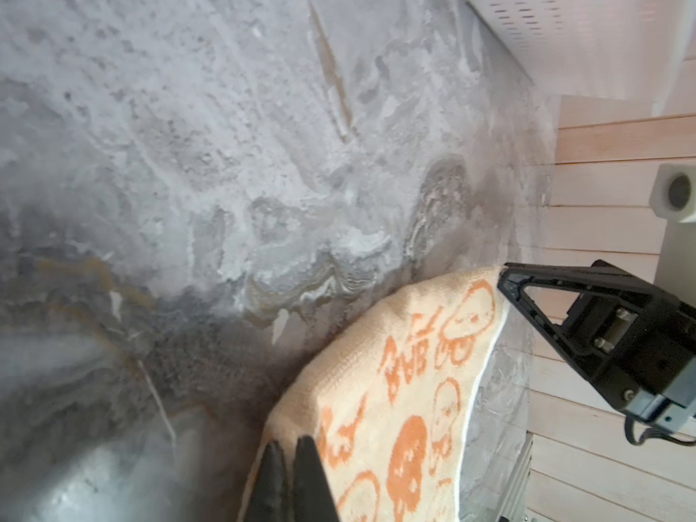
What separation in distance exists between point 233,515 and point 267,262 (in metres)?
0.085

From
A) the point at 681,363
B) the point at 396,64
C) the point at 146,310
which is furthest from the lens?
the point at 681,363

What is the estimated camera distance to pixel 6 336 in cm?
6.6

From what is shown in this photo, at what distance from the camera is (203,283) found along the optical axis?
105 millimetres

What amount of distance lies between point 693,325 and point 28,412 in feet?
1.022

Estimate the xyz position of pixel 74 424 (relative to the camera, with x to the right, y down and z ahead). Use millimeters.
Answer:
(-66, 37, 79)

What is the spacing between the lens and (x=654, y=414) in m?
0.237

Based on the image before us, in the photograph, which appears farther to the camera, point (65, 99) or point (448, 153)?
point (448, 153)

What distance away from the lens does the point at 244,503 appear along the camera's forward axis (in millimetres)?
126

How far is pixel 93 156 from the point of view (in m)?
0.076

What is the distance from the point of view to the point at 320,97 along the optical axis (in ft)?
0.463

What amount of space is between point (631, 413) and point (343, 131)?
0.227m

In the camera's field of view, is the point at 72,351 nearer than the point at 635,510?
Yes

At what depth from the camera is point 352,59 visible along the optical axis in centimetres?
15.6

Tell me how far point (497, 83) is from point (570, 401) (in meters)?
0.604

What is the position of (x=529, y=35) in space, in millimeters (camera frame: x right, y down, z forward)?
(127, -152, 281)

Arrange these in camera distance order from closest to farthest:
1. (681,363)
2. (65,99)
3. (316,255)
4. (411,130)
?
(65,99) < (316,255) < (411,130) < (681,363)

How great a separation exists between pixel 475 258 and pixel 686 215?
0.417 ft

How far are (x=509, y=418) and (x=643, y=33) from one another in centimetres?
44.7

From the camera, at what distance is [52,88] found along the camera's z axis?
6.8 cm

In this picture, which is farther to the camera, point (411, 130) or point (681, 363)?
point (681, 363)

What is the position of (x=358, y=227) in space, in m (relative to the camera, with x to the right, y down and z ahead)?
(0.004, -0.015, 0.173)

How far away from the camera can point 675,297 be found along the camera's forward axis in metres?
0.251
